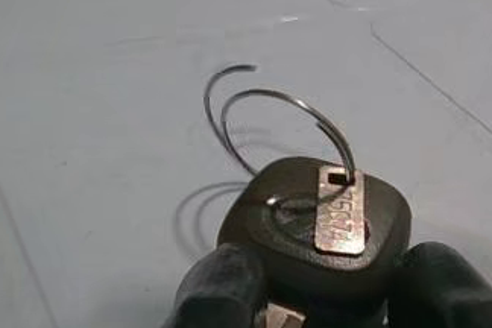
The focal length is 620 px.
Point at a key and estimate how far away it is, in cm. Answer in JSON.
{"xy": [328, 239], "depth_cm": 11.1}
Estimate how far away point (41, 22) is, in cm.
16.9
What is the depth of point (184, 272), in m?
0.108
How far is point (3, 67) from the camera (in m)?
0.153
